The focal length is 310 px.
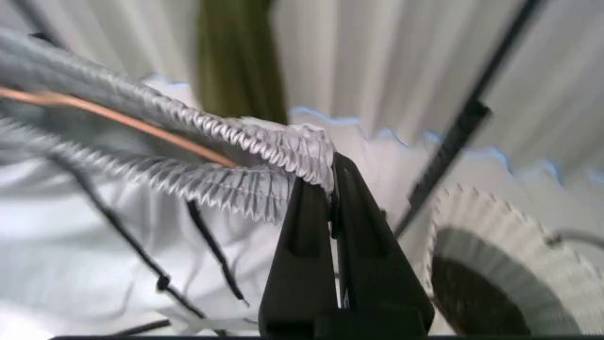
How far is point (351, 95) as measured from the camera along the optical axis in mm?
1283

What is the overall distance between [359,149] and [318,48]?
0.46 m

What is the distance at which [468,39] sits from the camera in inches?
36.36

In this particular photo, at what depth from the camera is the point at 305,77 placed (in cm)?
126.2

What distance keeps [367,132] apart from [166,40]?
0.95 metres

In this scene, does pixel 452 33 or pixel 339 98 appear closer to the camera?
pixel 452 33

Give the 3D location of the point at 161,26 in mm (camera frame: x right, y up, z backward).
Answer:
(-545, 575, -1193)

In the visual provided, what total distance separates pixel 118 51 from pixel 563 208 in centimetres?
202.4

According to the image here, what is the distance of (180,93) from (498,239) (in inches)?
55.73

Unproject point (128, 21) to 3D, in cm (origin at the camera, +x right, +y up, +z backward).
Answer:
(-70.1, 62.0, -123.3)

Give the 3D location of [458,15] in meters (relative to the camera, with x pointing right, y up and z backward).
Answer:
(0.461, 0.454, -0.871)

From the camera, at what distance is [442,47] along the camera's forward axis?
970 mm

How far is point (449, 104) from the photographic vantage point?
1.16 meters

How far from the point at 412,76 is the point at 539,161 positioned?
68.5cm

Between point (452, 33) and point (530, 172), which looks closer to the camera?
point (452, 33)

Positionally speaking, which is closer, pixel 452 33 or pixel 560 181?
pixel 452 33

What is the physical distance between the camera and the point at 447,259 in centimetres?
92.5

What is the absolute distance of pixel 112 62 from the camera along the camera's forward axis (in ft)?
4.64

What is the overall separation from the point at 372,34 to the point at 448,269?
791 millimetres

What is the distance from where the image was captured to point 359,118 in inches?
54.07

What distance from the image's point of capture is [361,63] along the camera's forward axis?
112.8 cm
